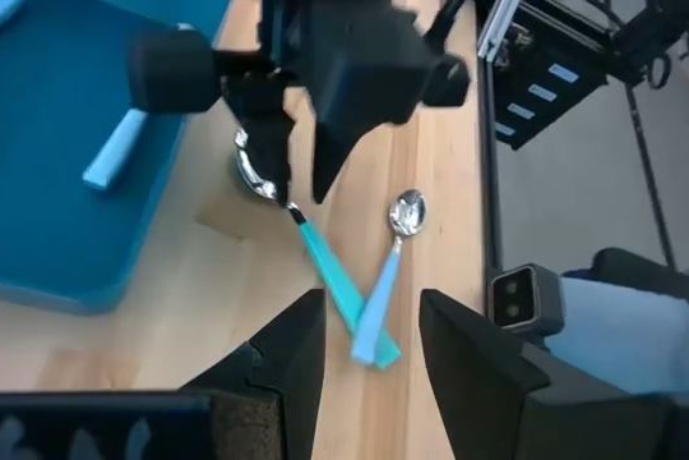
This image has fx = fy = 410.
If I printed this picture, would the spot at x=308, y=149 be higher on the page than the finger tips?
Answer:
yes
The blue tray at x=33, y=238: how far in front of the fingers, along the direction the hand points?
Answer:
approximately 11.8 cm
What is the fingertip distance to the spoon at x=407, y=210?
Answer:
approximately 22.5 cm
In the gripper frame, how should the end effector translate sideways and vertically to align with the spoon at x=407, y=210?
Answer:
right by 4.5 cm and down by 3.9 cm
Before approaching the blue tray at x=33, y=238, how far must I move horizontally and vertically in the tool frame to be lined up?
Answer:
left by 18.1 cm and down by 2.5 cm
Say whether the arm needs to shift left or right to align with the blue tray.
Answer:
left
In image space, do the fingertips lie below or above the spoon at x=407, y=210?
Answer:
below
